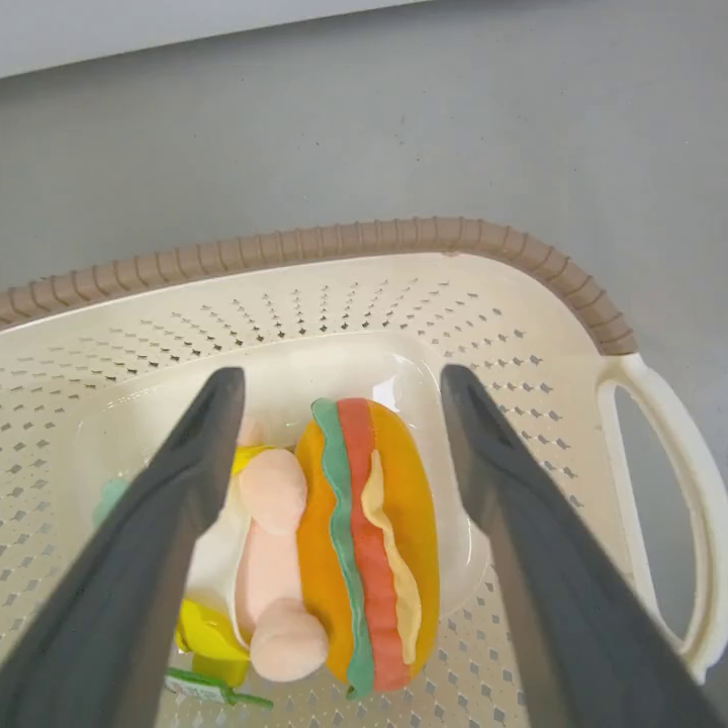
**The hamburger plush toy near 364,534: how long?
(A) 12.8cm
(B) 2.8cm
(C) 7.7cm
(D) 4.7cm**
(A) 12.8cm

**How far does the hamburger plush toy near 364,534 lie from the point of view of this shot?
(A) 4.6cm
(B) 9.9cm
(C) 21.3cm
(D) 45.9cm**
(C) 21.3cm

